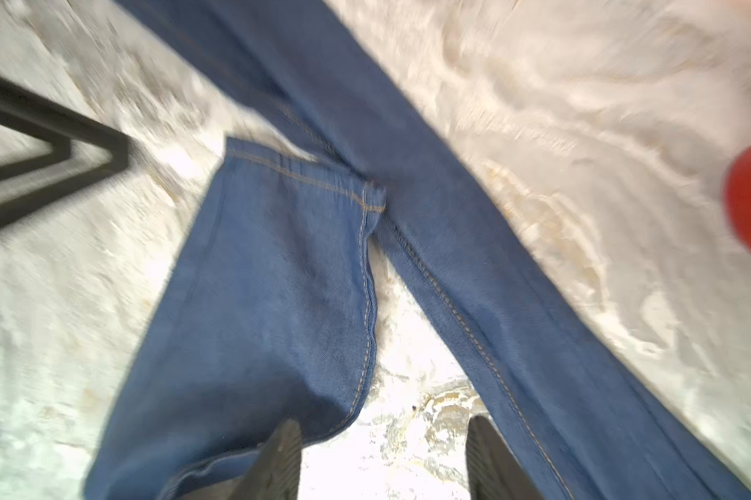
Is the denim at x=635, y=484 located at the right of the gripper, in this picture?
yep
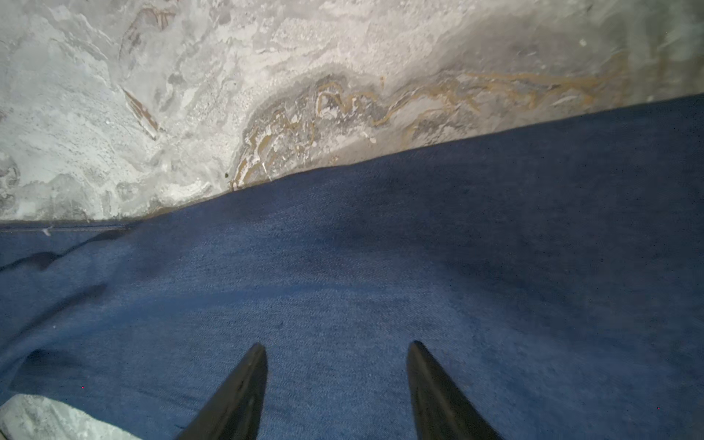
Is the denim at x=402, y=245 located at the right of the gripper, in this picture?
yep
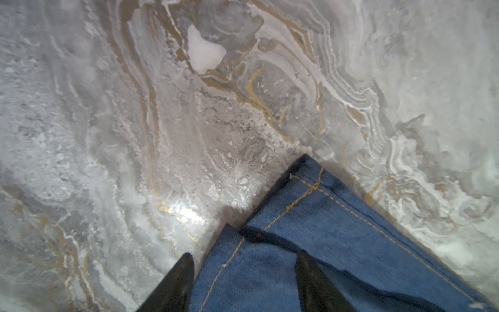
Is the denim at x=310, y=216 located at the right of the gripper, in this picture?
yep
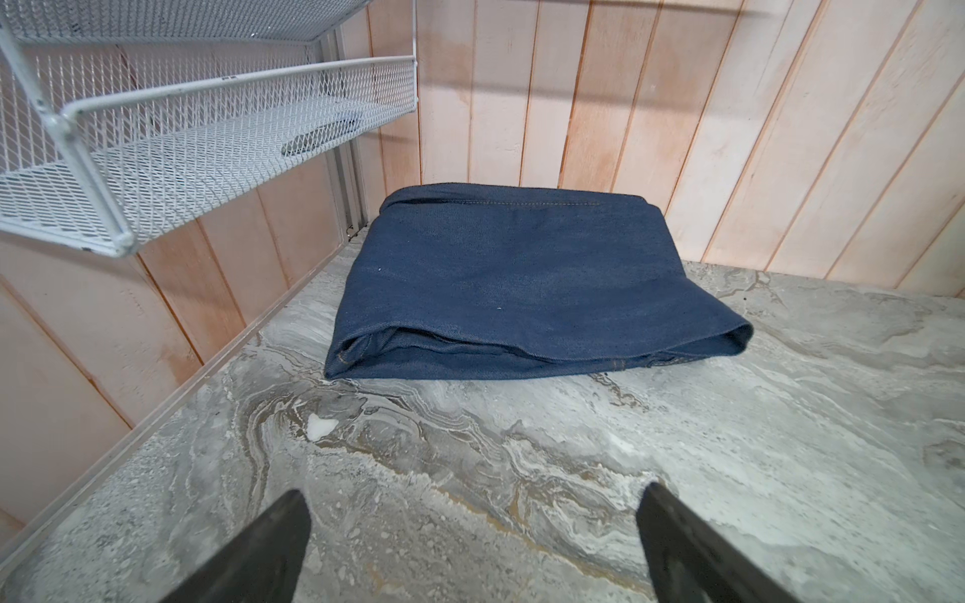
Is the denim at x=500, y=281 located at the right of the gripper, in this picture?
yep
